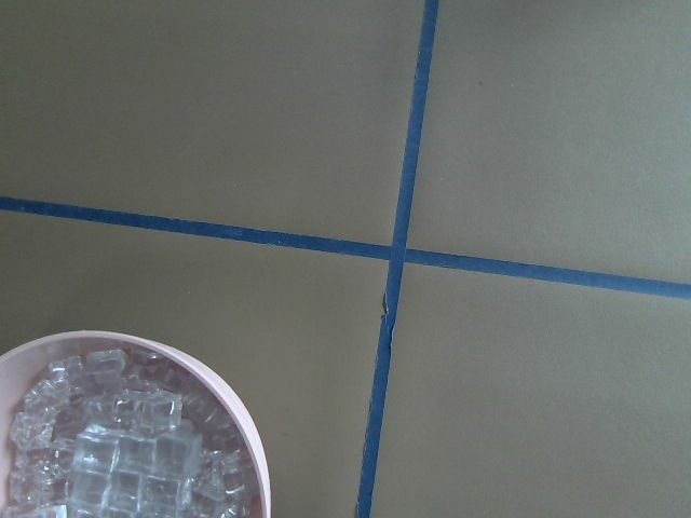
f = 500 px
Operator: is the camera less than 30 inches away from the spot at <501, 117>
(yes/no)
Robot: Yes.
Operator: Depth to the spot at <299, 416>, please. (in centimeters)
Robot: 36.2 centimeters.
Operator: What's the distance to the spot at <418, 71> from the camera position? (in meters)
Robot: 0.370 meters.
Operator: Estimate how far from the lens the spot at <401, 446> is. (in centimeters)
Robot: 35.6 centimeters.
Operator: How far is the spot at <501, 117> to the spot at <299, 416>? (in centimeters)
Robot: 26.2 centimeters.
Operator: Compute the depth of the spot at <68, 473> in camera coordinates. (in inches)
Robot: 12.6 inches.
